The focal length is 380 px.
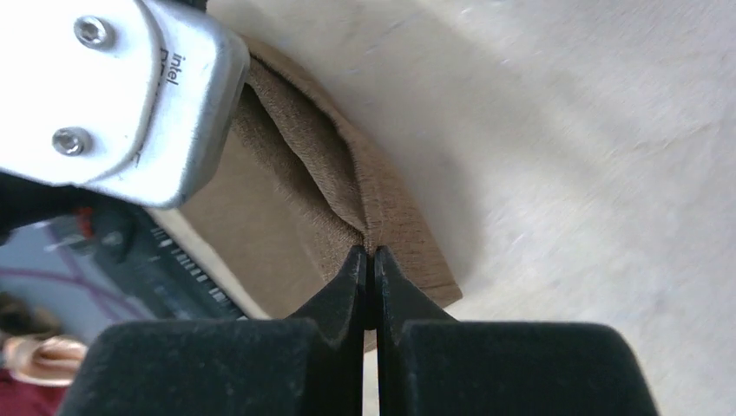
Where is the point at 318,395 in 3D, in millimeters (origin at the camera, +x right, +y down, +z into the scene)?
(-6, 20, 42)

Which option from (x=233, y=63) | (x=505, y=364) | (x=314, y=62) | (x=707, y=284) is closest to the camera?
(x=505, y=364)

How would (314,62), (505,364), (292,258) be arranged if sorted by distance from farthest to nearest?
(292,258) → (314,62) → (505,364)

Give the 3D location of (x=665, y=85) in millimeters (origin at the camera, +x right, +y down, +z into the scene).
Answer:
(128, -57, 164)

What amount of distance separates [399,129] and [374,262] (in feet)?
0.398

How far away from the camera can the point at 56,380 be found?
509 millimetres

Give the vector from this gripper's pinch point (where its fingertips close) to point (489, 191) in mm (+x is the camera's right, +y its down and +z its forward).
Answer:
(67, -28, 64)

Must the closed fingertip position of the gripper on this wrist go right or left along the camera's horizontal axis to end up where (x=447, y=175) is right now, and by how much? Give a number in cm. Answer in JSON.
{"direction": "right", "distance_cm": 4.4}

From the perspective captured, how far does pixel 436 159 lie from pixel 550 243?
80 mm

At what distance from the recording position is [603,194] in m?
0.188

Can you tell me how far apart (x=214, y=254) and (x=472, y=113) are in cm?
26.1

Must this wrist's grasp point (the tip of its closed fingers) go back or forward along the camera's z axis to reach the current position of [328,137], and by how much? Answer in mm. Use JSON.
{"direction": "forward", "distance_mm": 30}

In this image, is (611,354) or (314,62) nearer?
(611,354)

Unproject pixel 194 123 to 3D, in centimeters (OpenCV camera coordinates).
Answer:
(-3.5, -1.8, 7.2)

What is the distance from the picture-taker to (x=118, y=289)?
43.6cm

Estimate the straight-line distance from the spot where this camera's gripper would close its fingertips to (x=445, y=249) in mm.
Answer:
100

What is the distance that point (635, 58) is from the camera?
166mm

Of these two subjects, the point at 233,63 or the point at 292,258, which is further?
the point at 292,258

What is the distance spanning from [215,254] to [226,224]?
0.042 m

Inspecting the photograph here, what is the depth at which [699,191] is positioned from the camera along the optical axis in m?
0.171

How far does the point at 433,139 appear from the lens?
0.218 meters

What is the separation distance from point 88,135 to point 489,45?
17.9 cm

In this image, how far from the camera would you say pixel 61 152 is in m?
0.068

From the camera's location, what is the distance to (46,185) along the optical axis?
36.4 cm

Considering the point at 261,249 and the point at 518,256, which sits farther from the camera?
the point at 261,249

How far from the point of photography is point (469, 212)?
8.79 inches

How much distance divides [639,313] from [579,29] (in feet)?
0.488
